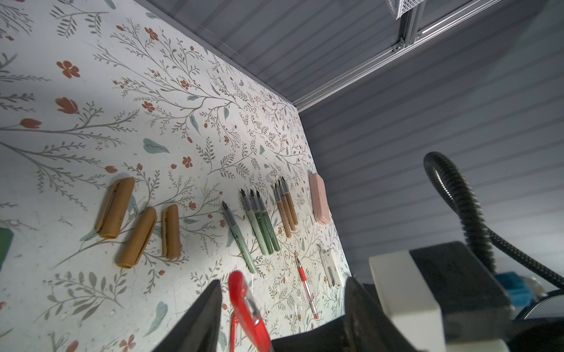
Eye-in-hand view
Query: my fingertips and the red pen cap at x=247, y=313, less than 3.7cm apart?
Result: yes
